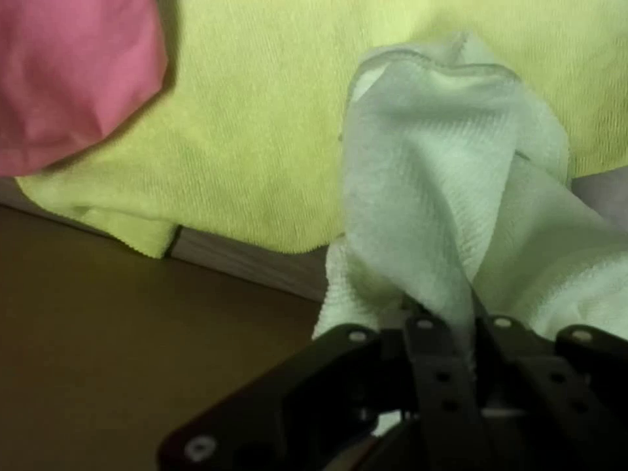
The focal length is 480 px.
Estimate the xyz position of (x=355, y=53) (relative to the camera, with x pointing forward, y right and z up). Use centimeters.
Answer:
(25.9, 2.3, 9.8)

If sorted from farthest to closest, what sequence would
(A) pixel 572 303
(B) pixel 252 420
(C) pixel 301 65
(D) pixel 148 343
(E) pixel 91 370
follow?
(C) pixel 301 65
(D) pixel 148 343
(E) pixel 91 370
(A) pixel 572 303
(B) pixel 252 420

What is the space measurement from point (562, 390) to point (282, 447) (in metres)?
0.06

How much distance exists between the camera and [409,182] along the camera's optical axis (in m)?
0.15

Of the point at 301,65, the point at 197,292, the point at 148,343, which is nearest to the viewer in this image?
the point at 148,343

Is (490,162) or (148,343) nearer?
(490,162)

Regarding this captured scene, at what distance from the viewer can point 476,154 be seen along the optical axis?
15.1 centimetres

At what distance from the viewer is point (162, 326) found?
0.25 meters

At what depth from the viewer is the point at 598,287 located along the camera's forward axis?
15.2cm

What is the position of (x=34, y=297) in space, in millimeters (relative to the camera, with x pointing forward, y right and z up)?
(241, -134, -30)

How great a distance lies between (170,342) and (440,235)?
0.16 meters

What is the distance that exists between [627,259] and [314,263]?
192mm

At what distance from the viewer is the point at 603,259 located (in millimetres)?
152

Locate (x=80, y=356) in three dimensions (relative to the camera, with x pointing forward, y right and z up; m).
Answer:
(0.216, -0.101, -0.052)

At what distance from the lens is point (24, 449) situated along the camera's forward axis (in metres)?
0.17

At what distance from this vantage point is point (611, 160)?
0.27 metres

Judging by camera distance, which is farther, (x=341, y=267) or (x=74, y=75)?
(x=74, y=75)

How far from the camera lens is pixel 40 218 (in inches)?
12.14

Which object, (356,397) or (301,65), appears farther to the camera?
(301,65)

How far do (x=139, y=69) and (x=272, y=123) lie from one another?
72 millimetres

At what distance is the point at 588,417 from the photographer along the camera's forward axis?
0.269ft

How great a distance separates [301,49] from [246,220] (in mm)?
99

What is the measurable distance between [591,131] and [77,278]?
0.29 m
